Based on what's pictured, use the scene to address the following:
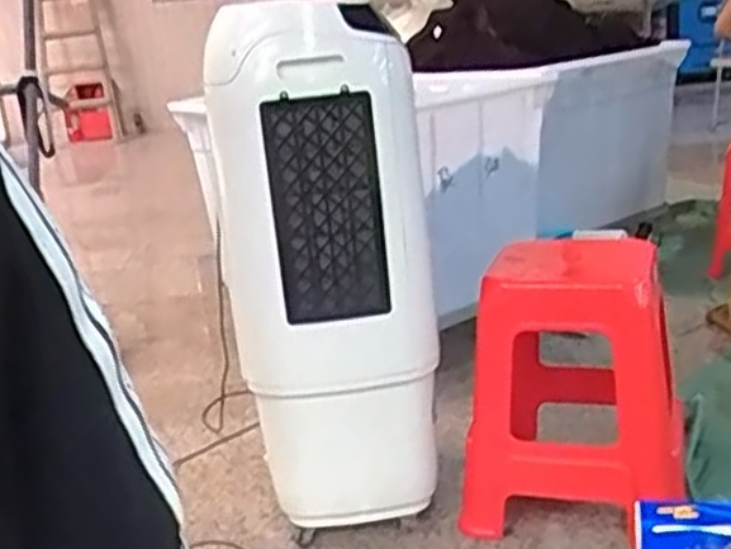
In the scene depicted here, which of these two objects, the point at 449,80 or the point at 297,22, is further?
the point at 449,80

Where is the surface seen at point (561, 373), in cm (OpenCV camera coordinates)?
(41.5, 20.9, 192.5)

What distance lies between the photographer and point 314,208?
1480 millimetres

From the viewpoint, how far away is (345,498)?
1.763 meters

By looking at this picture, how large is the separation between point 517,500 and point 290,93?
2.655 ft

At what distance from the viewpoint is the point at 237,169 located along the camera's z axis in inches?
58.54

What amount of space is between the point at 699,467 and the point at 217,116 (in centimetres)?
121.0

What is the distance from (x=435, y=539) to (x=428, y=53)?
169.5 cm

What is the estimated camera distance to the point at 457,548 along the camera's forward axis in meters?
1.638

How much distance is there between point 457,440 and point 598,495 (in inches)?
23.42

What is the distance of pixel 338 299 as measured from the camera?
152.2 cm

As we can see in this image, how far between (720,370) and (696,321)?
301mm

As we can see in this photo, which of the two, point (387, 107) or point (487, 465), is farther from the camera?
point (487, 465)

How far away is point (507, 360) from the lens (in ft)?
5.248

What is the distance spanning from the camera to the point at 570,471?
154.7 cm

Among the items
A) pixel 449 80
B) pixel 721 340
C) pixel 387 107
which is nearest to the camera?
pixel 387 107

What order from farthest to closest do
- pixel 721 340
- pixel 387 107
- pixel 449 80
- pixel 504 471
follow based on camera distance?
pixel 449 80 → pixel 721 340 → pixel 504 471 → pixel 387 107

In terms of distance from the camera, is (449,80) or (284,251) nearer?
(284,251)

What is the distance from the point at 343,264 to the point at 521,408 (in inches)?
29.24

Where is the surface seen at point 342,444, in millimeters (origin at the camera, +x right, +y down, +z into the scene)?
(-44, 330, 1773)

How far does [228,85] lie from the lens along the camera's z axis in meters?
1.460

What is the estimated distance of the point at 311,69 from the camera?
4.938 feet

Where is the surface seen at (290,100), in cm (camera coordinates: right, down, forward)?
(-12.0, -27.9, 147.5)
